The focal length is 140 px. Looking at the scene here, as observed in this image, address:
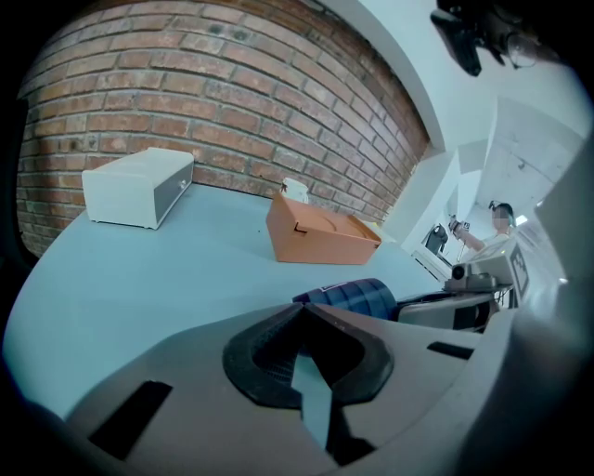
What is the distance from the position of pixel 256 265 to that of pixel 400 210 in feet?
3.132

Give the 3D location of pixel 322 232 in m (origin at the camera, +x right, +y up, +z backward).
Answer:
(0.037, 0.007, -0.225)

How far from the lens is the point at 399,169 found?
0.651m

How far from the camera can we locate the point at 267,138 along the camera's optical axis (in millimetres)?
356

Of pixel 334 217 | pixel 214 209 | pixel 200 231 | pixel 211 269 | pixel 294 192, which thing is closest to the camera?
pixel 211 269

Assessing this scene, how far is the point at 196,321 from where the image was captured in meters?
0.109

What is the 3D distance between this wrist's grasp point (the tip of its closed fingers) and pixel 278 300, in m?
0.077

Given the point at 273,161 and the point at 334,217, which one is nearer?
the point at 334,217

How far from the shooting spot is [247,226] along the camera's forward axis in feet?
0.922

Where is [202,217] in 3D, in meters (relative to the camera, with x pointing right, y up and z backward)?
(-0.189, 0.040, -0.241)

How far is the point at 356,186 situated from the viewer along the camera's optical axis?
603 millimetres

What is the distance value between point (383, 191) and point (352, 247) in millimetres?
622

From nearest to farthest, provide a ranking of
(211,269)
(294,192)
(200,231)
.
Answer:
(211,269), (200,231), (294,192)

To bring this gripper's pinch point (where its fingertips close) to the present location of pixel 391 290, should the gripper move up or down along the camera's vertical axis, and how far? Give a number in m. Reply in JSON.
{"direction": "down", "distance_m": 0.079}

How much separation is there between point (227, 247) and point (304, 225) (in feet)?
0.419

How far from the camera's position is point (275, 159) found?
40.2 centimetres

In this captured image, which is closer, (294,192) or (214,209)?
(214,209)

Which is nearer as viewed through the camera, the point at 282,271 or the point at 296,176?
the point at 282,271

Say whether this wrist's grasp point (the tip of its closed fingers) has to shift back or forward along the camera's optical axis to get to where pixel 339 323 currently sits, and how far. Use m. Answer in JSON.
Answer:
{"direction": "back", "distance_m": 0.035}

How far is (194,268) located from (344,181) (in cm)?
59.2

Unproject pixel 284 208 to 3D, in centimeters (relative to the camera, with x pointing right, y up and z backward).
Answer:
(-2.6, 5.0, -23.9)

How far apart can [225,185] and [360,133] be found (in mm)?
530

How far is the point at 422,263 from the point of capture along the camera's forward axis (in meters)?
0.967

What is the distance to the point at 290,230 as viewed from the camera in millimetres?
206

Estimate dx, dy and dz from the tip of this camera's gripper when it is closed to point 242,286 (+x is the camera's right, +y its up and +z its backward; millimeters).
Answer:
(-81, -10, -57)

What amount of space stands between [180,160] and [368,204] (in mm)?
813

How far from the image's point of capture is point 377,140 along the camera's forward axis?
49.1cm
